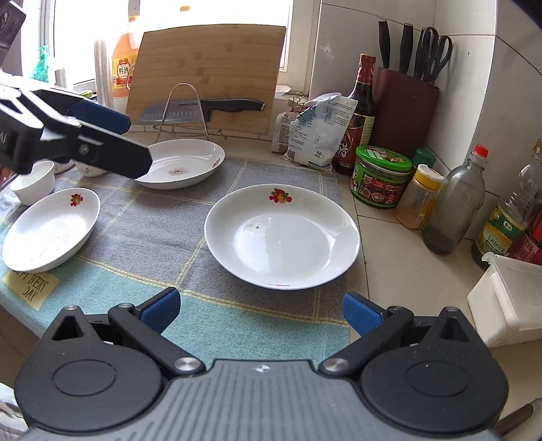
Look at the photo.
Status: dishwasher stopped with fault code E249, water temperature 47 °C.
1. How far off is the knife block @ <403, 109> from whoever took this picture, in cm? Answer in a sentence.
Relative to the camera, the knife block @ <403, 109> sits at a depth of 36.1 centimetres.
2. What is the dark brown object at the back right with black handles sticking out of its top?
It is a knife block holding knives and scissors.
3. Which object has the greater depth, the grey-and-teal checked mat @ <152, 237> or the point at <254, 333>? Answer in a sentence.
Between the grey-and-teal checked mat @ <152, 237> and the point at <254, 333>, the object deeper in the scene is the grey-and-teal checked mat @ <152, 237>.
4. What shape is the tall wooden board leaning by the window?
Rectangular
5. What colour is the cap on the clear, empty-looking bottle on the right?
Red
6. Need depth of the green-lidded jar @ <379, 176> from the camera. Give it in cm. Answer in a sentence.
From the lens, the green-lidded jar @ <379, 176> is about 35.1 centimetres away.
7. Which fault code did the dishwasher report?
The dishwasher reported fault code E249.
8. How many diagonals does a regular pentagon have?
A regular pentagon has five diagonals.
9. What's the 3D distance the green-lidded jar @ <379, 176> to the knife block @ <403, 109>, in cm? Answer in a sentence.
Taking depth into account, the green-lidded jar @ <379, 176> and the knife block @ <403, 109> are 15.4 centimetres apart.
